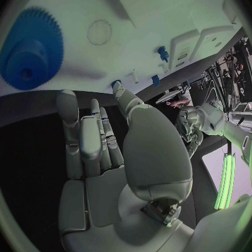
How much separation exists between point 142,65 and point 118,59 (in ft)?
0.19

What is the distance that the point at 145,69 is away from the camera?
148 millimetres

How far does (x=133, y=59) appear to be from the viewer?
4.09 inches

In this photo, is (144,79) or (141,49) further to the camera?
(144,79)

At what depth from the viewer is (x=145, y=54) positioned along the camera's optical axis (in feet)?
0.34

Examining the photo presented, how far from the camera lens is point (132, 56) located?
0.321ft

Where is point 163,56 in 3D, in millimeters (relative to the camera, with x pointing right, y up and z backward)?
(59, 87, -98)

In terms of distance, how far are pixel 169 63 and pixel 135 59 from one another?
10.3cm

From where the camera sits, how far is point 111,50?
0.243ft

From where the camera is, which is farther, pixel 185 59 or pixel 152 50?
pixel 185 59

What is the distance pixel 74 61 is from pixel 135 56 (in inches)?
3.35

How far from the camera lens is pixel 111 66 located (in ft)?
0.33

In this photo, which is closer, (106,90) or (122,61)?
(122,61)

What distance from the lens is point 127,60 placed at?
0.10 metres

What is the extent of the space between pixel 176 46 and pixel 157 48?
32mm

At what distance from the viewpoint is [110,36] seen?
0.187 ft

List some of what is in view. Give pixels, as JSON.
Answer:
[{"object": "blue gear", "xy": [31, 48]}]

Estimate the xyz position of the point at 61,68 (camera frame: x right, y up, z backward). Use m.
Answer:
(-0.070, 0.049, -0.060)
